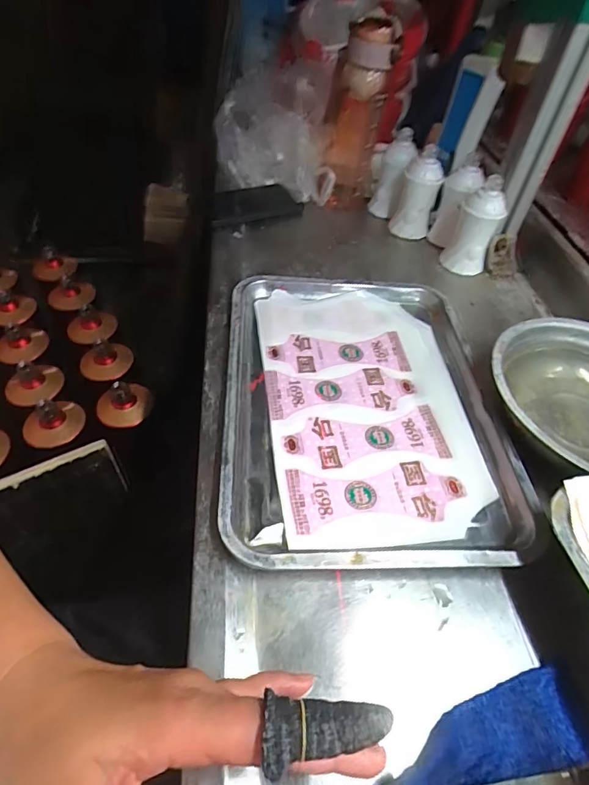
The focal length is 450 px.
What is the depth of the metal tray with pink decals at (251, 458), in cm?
43.3
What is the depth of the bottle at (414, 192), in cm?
64.0
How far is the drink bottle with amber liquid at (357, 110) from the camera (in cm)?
64.1
